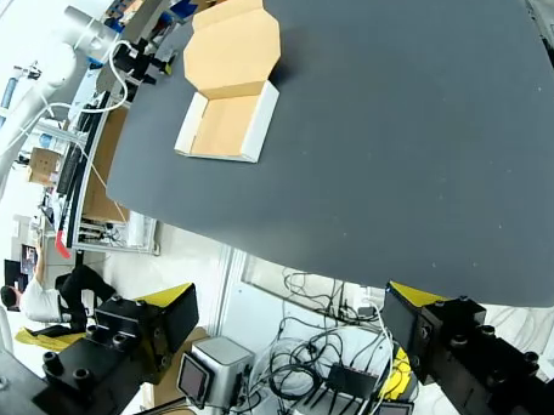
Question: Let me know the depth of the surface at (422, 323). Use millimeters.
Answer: 75

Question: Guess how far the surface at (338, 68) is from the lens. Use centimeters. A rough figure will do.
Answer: 38

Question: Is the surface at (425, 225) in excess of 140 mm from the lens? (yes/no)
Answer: yes

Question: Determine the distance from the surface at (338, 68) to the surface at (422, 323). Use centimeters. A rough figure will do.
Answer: 42

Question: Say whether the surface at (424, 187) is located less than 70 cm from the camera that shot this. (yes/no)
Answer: yes

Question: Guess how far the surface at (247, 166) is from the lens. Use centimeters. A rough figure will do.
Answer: 44

